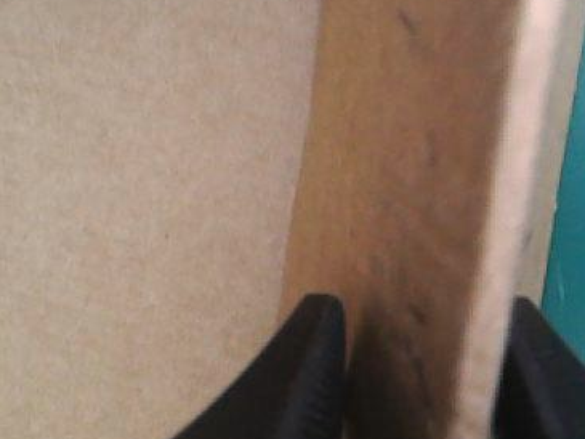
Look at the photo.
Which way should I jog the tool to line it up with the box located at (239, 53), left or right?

left

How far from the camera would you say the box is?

around 19.3 cm

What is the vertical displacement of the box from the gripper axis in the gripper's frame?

up by 2.6 cm

